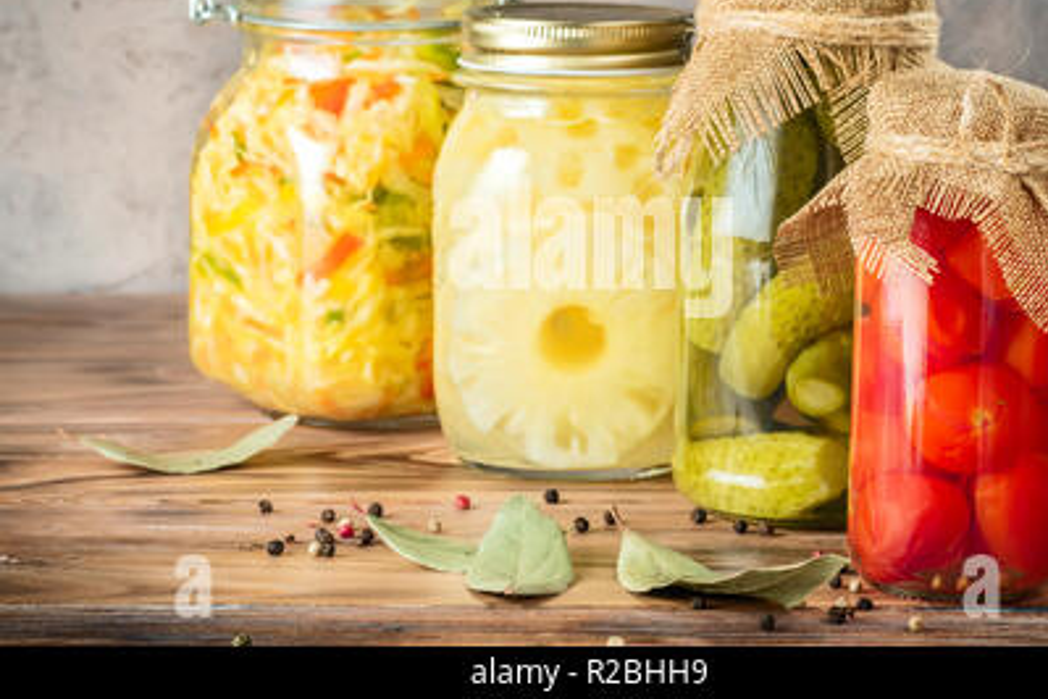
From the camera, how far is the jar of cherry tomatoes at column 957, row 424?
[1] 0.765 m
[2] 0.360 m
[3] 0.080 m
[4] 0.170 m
[1]

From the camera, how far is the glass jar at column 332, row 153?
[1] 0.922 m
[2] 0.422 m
[1]

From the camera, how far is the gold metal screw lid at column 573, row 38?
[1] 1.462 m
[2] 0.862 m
[2]

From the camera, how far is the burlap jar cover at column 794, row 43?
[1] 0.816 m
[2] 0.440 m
[1]

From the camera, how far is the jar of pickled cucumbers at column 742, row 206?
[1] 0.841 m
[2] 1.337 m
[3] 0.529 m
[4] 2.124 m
[1]

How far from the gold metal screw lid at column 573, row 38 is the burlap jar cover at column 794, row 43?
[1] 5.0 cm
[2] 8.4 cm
[2]

